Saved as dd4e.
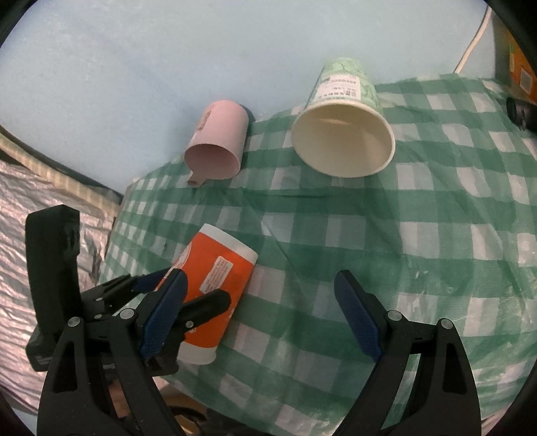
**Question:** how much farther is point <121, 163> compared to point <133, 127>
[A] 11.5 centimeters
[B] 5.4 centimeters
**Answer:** A

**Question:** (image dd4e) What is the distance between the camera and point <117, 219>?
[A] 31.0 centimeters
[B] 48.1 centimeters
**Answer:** B

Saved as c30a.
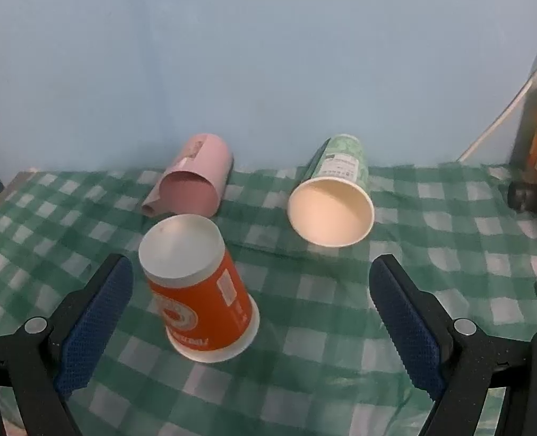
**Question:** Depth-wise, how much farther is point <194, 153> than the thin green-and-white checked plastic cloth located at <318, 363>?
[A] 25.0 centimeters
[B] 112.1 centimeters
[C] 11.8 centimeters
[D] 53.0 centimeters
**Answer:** C

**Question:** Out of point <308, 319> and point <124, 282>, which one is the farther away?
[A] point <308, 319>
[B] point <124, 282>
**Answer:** A

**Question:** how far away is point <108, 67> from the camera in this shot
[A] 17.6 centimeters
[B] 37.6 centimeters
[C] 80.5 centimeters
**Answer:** B

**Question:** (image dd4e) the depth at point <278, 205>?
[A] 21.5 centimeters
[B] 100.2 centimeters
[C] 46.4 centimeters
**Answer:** A

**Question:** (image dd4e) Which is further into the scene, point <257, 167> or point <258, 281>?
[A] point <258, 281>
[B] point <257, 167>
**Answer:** B

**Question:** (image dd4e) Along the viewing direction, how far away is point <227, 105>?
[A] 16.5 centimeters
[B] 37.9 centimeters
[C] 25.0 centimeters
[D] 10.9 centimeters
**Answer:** C

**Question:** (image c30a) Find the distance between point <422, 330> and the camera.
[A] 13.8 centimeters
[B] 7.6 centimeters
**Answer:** B

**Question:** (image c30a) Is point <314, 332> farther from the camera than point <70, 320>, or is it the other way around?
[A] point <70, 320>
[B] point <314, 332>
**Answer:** B

